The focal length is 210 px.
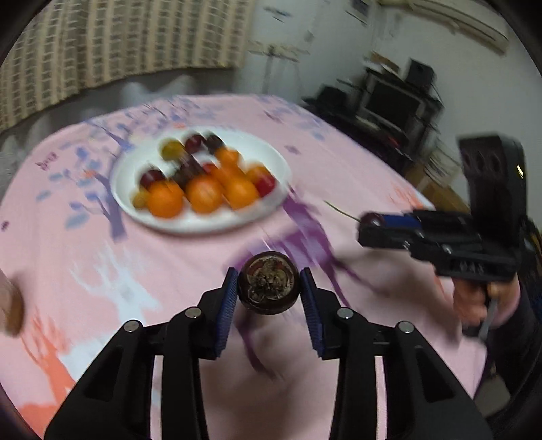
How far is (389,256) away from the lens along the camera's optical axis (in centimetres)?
25.7

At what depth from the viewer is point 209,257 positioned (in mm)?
209

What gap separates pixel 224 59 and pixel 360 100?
3.564 feet

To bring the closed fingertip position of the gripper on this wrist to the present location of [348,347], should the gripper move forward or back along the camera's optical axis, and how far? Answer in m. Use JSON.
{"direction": "back", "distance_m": 0.068}

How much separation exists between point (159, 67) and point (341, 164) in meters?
0.88

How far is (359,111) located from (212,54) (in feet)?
3.87

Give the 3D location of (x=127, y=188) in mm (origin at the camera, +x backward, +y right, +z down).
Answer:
(-235, -192, -48)

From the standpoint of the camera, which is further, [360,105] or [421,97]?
[360,105]

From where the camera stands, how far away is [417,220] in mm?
161

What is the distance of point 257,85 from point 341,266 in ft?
3.89

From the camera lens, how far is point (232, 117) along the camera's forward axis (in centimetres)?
49.6

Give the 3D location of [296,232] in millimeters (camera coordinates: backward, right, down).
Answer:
(-256, 35, 12)

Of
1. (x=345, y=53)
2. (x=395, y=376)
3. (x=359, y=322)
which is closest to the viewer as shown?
(x=395, y=376)

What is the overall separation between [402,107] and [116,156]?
61.16 inches

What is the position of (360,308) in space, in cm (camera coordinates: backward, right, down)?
(-19.8, 10.0, 9.3)

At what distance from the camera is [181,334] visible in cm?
6.4

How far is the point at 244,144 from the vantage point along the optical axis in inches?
14.08

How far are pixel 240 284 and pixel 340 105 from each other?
4.363ft

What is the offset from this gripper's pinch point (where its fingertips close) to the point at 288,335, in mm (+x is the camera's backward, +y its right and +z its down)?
(-40, 18, 68)

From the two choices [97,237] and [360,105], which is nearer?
[97,237]

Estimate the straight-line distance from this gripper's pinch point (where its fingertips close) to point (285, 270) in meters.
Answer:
0.02

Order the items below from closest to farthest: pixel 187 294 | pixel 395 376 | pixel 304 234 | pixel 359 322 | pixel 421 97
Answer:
pixel 395 376 < pixel 359 322 < pixel 187 294 < pixel 304 234 < pixel 421 97

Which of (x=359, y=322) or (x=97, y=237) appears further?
(x=97, y=237)

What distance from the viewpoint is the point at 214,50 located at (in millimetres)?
671

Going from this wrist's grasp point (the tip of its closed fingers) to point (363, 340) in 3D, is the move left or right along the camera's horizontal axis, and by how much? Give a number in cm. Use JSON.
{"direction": "right", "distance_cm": 3.6}

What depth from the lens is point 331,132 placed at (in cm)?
50.7

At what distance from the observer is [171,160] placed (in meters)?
0.31
